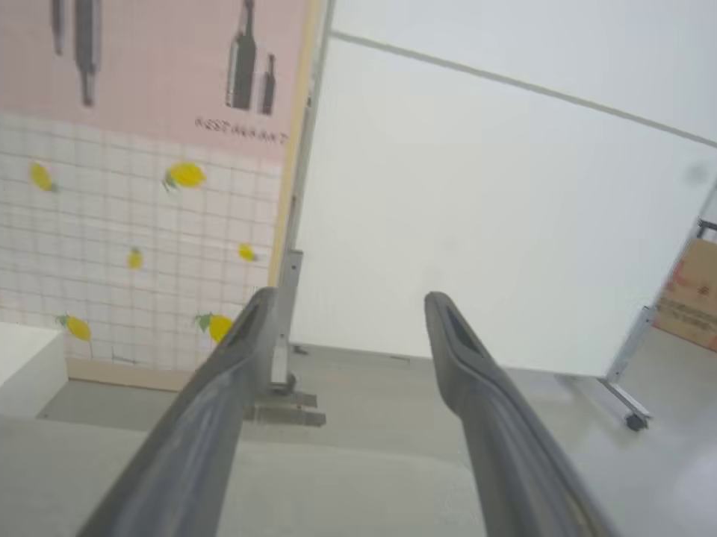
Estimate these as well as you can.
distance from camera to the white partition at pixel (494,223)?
approximately 104.4 centimeters
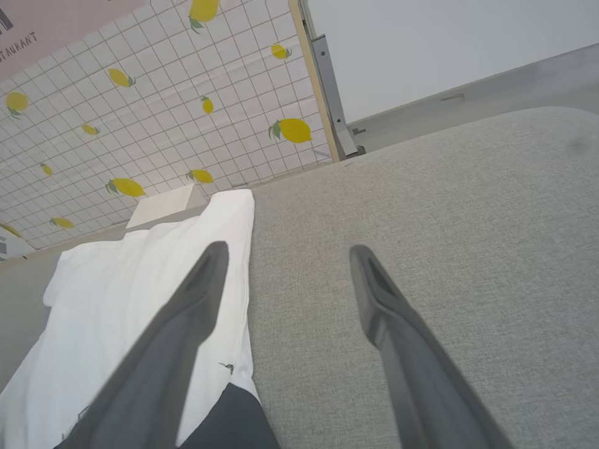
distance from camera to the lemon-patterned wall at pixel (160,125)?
approximately 86.7 centimeters
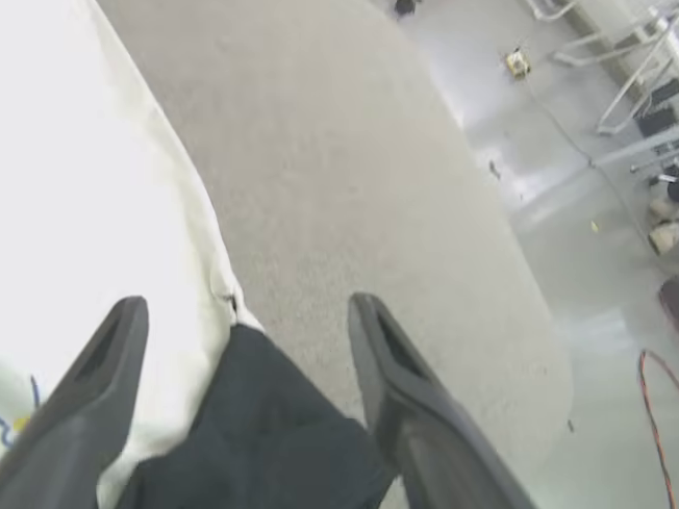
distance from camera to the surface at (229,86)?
approximately 32.3 centimeters
